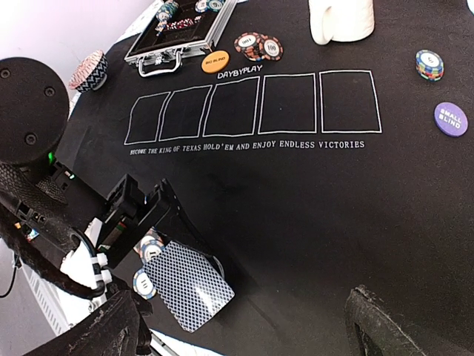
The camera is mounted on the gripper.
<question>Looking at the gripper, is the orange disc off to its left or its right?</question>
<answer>Left</answer>
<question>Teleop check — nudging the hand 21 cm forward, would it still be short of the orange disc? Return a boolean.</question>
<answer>True</answer>
